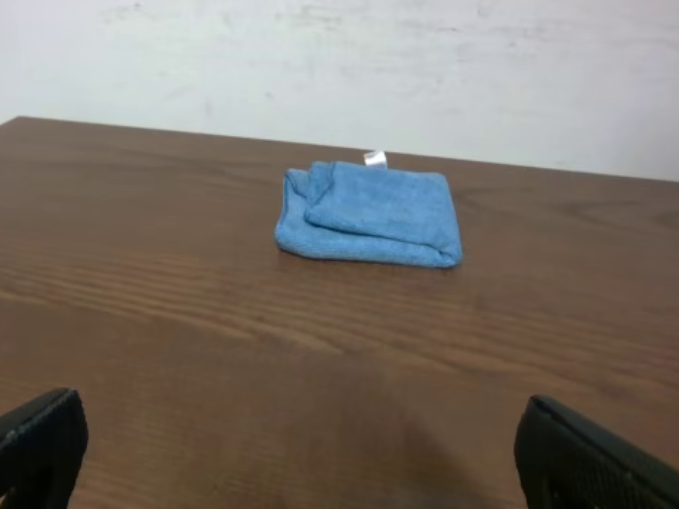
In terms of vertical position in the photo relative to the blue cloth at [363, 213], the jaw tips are further down.
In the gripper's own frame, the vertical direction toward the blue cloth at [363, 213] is down.
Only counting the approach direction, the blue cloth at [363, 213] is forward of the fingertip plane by 318 mm.
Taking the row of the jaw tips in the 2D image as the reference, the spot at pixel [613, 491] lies below it.
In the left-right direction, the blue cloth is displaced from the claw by 57 mm to the right.
